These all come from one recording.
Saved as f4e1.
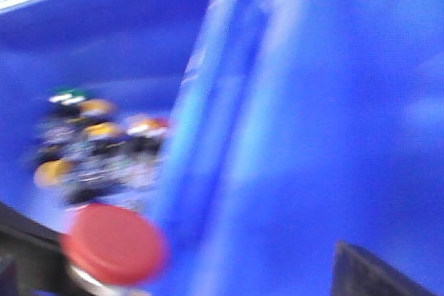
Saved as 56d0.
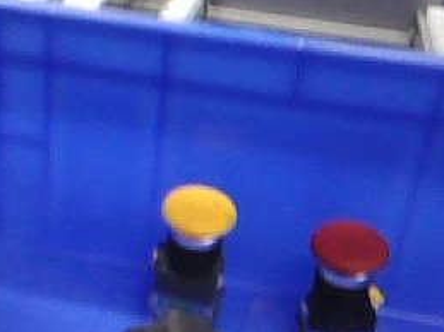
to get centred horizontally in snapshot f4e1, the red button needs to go right.
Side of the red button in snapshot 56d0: right.
